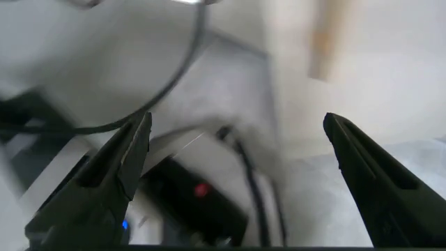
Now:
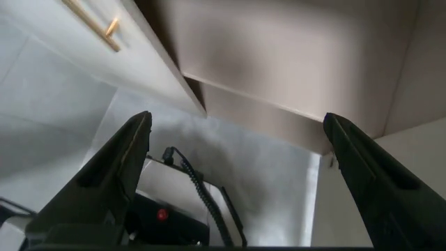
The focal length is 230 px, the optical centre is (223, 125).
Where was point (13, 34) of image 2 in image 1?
out of view
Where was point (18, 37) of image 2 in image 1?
out of view
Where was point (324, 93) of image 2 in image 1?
out of view
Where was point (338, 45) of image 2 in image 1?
out of view
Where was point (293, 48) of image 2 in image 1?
out of view
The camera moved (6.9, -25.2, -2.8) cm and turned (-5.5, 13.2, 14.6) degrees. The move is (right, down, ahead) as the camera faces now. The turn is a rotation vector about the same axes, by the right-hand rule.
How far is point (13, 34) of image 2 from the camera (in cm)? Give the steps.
Match in image 1: out of view, so can't triangulate
Depth: about 52.7 cm
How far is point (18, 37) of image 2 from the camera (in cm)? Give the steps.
Match in image 1: out of view, so can't triangulate
Depth: about 53.6 cm
